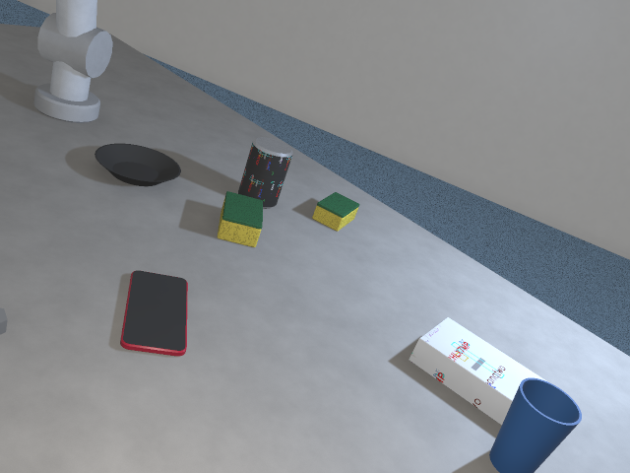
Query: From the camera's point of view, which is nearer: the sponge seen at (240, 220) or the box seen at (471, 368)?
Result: the box
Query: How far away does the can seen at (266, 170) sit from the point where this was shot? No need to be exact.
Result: 1.08 m
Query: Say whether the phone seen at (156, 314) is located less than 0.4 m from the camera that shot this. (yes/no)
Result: no
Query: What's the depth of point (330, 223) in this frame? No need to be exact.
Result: 1.13 m
